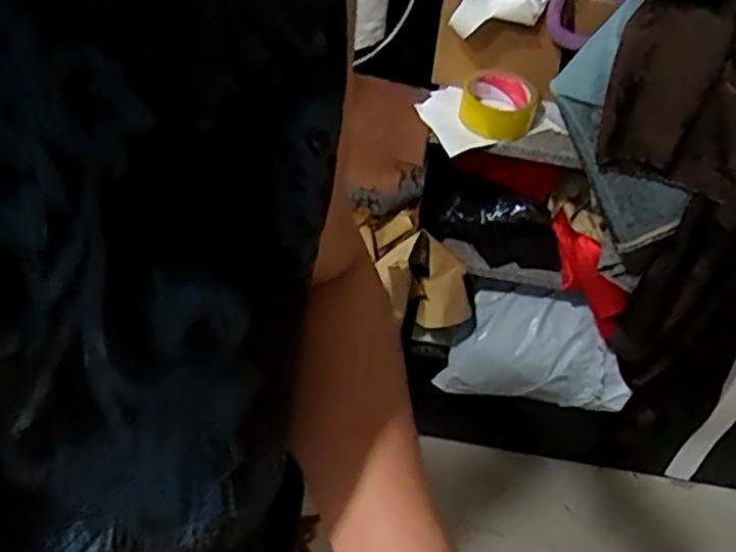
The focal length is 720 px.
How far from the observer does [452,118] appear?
0.972 meters

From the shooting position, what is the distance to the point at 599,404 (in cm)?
121.6

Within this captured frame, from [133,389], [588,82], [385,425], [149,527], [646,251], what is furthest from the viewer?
[646,251]

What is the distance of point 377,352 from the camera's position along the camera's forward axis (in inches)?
15.63

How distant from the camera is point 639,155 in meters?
0.885

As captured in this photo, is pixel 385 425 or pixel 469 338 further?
pixel 469 338

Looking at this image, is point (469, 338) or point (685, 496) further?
point (685, 496)

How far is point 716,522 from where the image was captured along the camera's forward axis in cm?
155.9

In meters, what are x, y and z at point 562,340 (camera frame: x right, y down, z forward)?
(0.325, 0.108, 1.193)

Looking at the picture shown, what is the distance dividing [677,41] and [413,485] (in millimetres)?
708

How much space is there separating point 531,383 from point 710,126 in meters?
0.532

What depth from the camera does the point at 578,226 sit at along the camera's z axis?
109.2 cm

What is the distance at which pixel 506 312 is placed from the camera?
1.186m

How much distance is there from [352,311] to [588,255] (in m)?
0.748

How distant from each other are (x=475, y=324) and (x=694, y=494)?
29.78 inches

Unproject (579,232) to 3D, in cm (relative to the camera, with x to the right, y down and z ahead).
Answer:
(31.9, -6.5, 108.1)

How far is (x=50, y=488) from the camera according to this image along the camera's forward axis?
0.658 ft

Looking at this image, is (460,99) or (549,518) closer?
(460,99)

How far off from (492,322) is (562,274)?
15.7cm

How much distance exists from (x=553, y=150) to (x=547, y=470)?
2.747 feet

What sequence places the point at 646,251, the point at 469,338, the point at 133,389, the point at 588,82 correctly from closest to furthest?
the point at 133,389 < the point at 588,82 < the point at 646,251 < the point at 469,338

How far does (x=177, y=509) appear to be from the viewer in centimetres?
23.4

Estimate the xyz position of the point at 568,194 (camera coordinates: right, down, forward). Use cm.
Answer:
(29.8, -12.0, 106.2)
